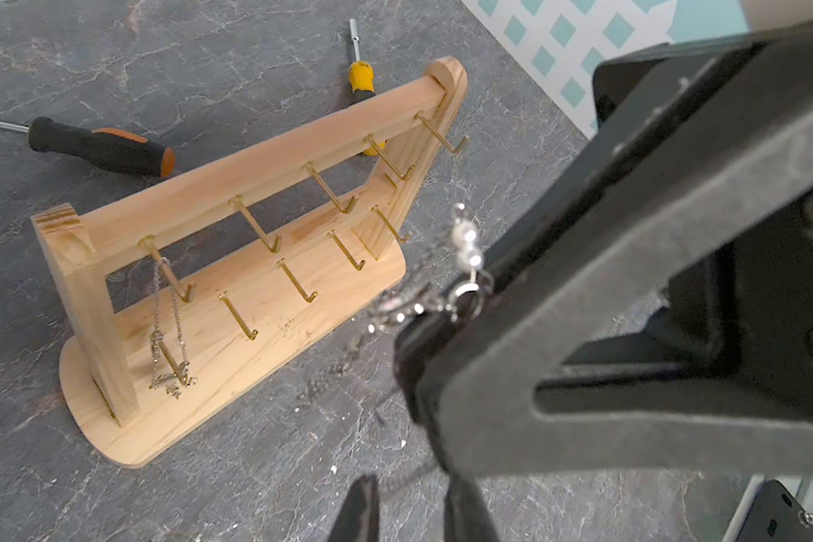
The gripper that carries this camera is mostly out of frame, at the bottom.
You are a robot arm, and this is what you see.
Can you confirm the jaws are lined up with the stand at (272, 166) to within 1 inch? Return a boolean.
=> false
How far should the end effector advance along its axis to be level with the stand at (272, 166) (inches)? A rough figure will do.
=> 6 inches
